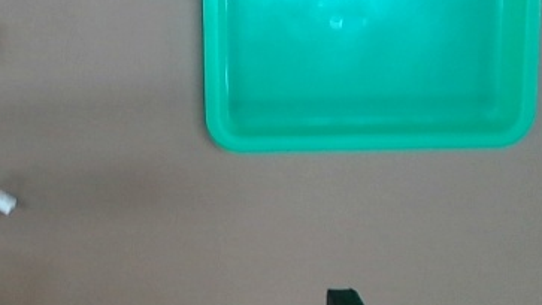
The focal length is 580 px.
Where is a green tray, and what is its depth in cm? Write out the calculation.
Pixel: (372, 9)
Edge pixels: (203, 19), (540, 11)
Size in the image = √((540 − 203)² + (19 − 11)²) = 337 px
Real size ≈ 33.0 cm
Distance = focal length × real size ÷ size in the image = 580 × 33.0 ÷ 337 = 56.8 cm
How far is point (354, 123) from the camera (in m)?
0.61
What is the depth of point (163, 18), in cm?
60.2
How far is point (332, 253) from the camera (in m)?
0.63
